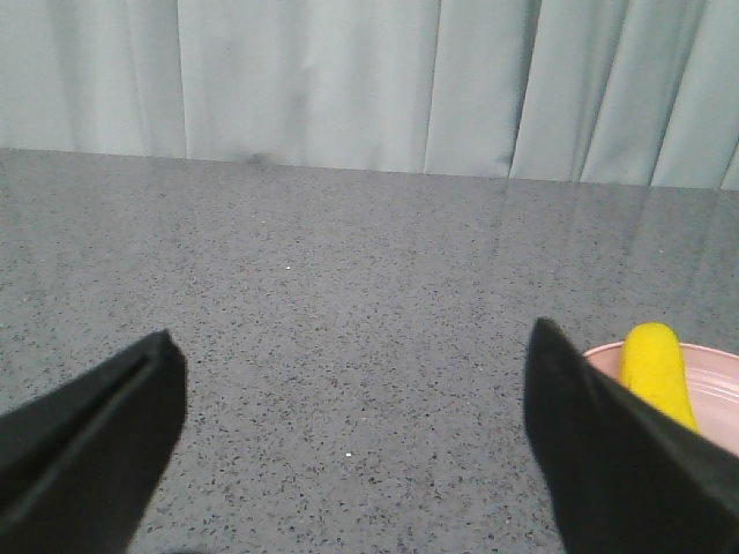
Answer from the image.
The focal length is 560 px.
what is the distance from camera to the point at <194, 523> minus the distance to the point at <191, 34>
-0.403 metres
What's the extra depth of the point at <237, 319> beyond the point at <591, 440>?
0.361 metres
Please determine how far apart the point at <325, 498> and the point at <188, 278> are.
0.261 metres
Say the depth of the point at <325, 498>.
0.304 metres
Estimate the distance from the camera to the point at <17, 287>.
0.474 metres
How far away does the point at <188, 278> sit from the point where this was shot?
0.499 metres
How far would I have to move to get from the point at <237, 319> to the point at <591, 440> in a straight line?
0.387 metres
